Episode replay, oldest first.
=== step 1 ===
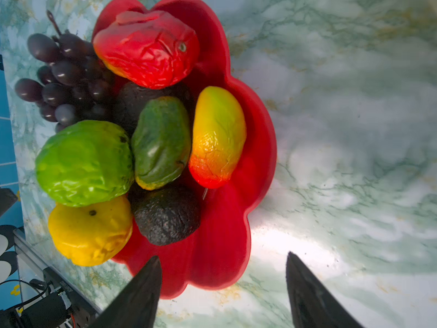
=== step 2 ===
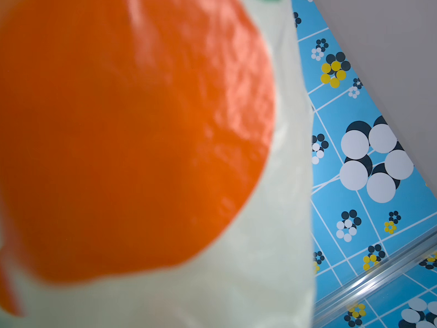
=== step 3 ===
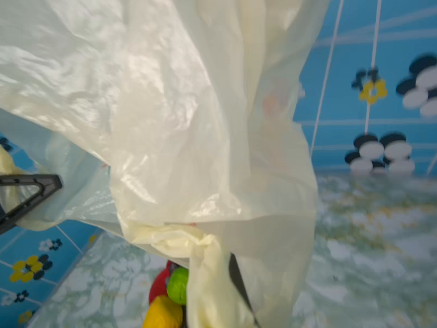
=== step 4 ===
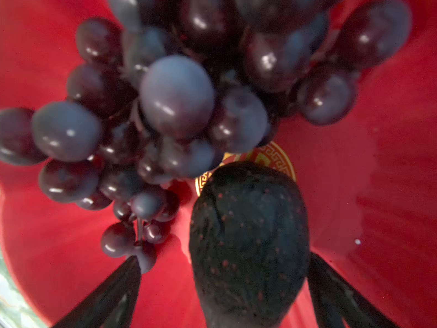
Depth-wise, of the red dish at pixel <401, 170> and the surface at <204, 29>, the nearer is the surface at <204, 29>.
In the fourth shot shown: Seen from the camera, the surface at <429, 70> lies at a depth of 2.5 inches.
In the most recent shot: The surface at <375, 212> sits 3.6 inches from the camera.
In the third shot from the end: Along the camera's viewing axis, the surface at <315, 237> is 23.1 inches out.
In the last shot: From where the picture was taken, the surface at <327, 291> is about 3.0 inches away.
